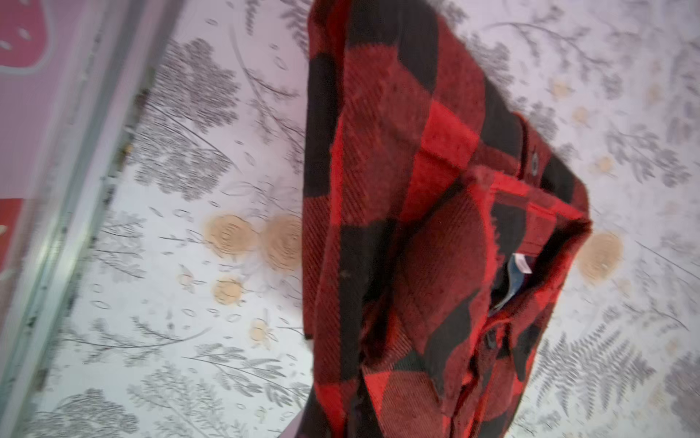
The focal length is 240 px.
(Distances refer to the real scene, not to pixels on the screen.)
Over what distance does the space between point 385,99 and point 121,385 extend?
25.0cm

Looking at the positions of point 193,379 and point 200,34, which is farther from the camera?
point 193,379

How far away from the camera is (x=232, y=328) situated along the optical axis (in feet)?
0.601

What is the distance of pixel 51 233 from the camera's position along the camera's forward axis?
0.503 feet

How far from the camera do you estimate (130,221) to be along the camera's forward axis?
0.159m

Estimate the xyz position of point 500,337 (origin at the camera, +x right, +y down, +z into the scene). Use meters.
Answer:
(0.097, 0.062, 0.148)

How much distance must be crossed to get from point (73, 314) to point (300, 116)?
19.8cm

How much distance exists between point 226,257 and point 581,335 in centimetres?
33.3

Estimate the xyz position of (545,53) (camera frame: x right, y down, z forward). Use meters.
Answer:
(0.151, -0.120, 0.180)

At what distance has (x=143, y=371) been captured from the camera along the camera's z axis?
179mm

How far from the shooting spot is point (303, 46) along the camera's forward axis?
155 millimetres

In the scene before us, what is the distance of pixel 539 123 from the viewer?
0.190m

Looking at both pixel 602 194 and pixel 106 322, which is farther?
pixel 602 194

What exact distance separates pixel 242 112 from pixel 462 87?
0.421 ft

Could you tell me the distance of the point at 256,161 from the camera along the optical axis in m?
0.164

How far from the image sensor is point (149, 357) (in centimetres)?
17.8

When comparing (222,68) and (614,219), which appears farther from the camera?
(614,219)

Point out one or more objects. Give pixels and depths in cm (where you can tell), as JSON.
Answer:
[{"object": "cloth", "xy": [397, 227]}, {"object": "white neck label", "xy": [520, 264], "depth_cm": 14.7}]
